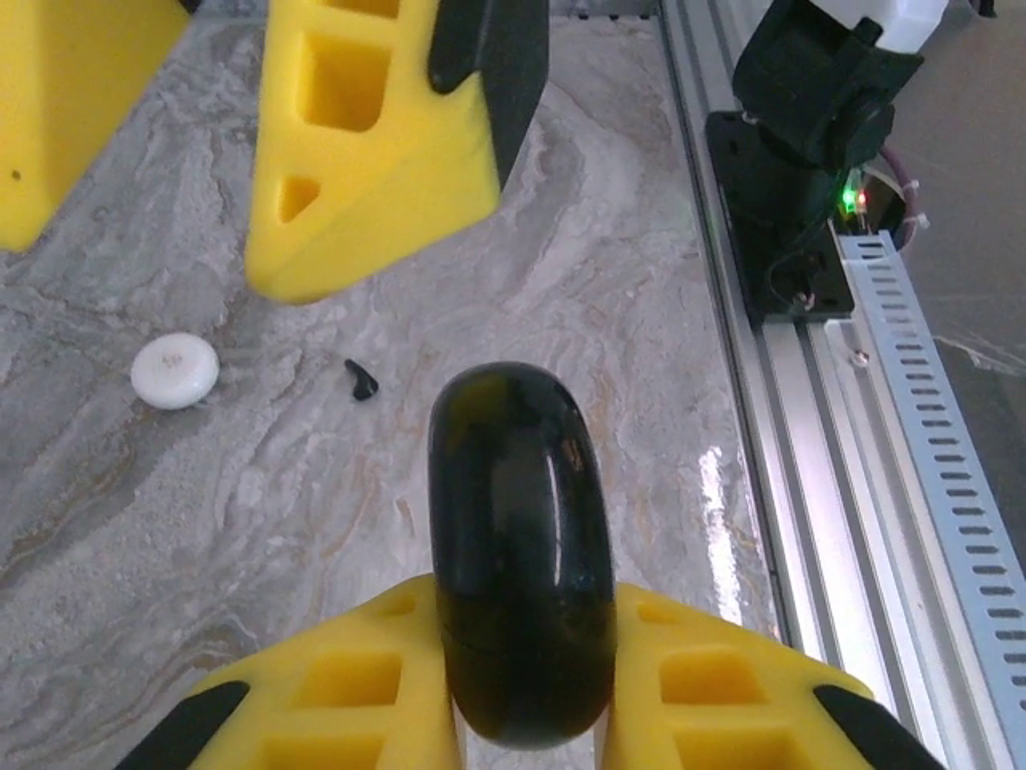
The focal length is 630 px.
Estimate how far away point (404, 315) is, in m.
0.42
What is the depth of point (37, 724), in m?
0.30
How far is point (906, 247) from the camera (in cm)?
44.9
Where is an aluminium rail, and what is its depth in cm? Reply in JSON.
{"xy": [834, 482], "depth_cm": 36.4}
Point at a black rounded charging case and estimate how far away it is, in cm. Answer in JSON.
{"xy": [523, 562], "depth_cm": 6.1}
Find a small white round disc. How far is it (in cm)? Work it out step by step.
Position in the image: (177, 372)
Edges: (130, 371), (218, 371)
Apparent size = 218 - 130 = 88 px
Real size ~ 5.0 cm
Distance from the camera = focal length * real size / apparent size = 630 * 5.0 / 88 = 35.8 cm
